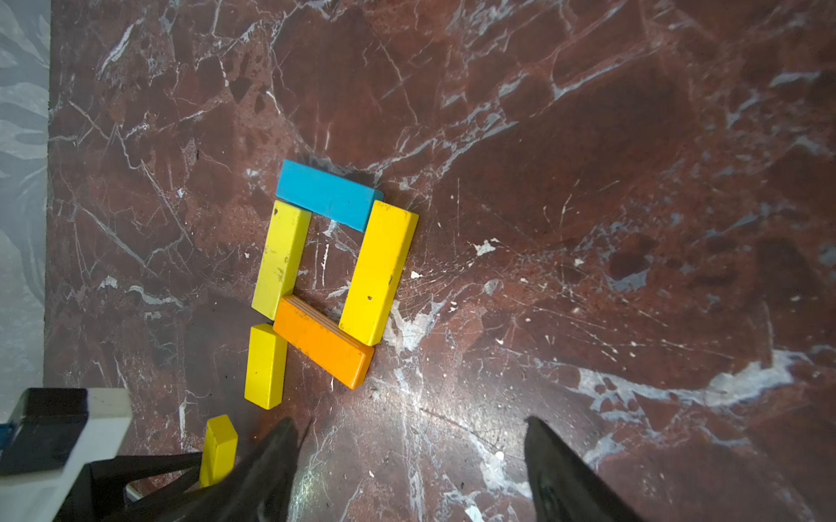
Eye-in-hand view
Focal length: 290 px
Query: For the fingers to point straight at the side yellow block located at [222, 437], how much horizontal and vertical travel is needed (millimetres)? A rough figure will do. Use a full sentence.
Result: Move 154 mm left and 141 mm down to align with the side yellow block located at [222, 437].
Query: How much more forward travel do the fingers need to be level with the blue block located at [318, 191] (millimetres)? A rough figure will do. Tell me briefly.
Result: Roughly 158 mm.
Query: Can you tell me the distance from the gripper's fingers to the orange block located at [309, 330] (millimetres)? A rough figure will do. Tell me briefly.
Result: Distance is 153 mm.
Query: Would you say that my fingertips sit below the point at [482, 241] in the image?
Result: Yes.
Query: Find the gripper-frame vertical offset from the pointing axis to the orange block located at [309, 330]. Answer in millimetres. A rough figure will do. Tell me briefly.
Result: You'd move 57 mm down.
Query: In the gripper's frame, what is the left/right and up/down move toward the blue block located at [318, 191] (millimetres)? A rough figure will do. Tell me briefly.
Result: Shift 70 mm left and 34 mm up.
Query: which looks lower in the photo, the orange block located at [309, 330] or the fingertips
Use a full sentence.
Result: In the photo, the fingertips appear lower than the orange block located at [309, 330].
